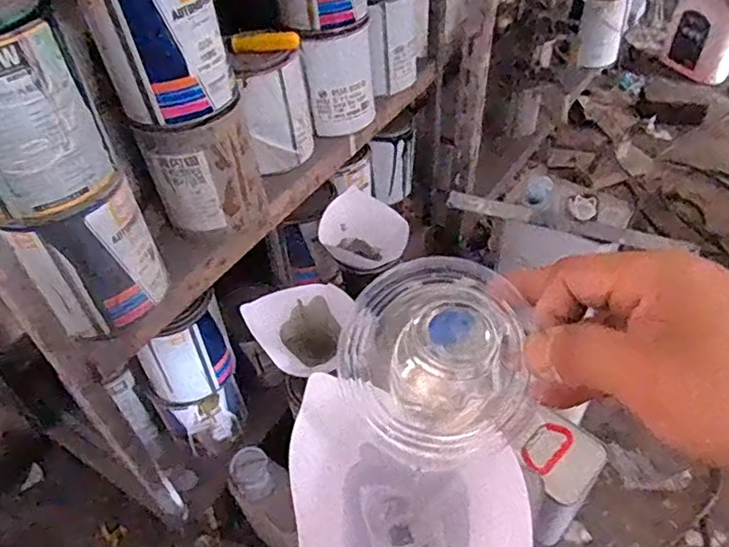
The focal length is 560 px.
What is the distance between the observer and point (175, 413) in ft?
2.376

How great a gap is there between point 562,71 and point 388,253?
1016 mm

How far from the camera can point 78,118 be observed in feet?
1.321

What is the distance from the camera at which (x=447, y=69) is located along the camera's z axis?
909 millimetres

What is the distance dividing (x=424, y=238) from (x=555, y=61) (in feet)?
2.267

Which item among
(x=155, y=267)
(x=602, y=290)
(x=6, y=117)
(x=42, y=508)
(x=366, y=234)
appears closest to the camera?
(x=602, y=290)

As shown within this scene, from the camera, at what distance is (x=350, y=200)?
0.751 meters

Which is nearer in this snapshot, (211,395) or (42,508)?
(211,395)

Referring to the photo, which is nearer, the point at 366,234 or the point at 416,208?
the point at 366,234

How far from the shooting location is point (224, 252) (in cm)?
59.1

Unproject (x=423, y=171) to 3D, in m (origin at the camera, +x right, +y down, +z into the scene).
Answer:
(0.110, -0.192, 1.061)

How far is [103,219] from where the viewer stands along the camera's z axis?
451 mm

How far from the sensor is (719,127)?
61.14 inches

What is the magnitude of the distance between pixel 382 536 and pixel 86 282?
319 mm

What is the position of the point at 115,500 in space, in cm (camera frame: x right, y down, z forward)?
(-38.0, 34.6, 86.2)

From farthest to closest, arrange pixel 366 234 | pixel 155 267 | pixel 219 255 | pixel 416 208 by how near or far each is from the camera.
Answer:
pixel 416 208, pixel 366 234, pixel 219 255, pixel 155 267

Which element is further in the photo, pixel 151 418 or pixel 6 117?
pixel 151 418

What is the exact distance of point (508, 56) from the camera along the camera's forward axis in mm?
1293

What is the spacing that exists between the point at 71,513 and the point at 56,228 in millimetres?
652

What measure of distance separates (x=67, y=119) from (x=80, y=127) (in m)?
0.013

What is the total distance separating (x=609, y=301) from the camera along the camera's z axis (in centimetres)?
22.0

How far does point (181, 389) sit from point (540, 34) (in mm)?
1228

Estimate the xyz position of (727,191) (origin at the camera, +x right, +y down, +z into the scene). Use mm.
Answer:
(875, -198, 1357)
